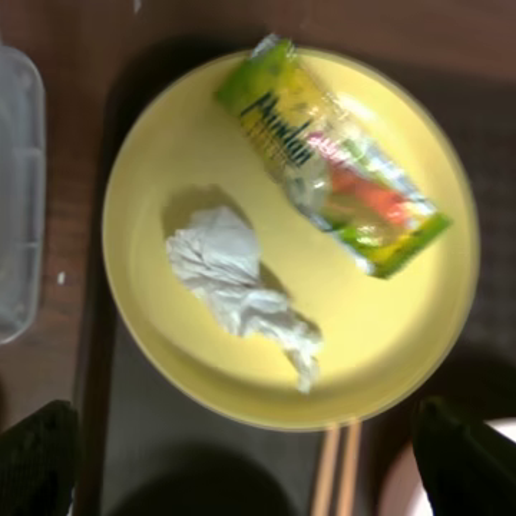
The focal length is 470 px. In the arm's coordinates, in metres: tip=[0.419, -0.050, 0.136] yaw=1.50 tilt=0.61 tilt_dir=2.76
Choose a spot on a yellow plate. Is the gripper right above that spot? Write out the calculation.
Yellow plate: at (188, 169)
Where the gripper would land: (184, 363)
Offset right in the picture ≈ 0.000 m
Offset up in the picture ≈ 0.095 m
Picture right, in the arm's axes = (cos(yaw), sin(yaw)) = (cos(1.50), sin(1.50)) = (0.071, 0.997)
Picture up, in the arm's axes = (-sin(yaw), cos(yaw)) = (-0.997, 0.071)
Move = offset right × picture right + offset up × picture up = 0.000 × (0.071, 0.997) + 0.095 × (-0.997, 0.071) = (-0.095, 0.007) m
Goal = tip + move = (0.419, -0.050) + (-0.095, 0.007) = (0.324, -0.043) m
Length of the move = √((-0.095)² + 0.007²) = 0.095 m
Lined up (within 0.02 m)? 0.095 ≥ 0.02, so no
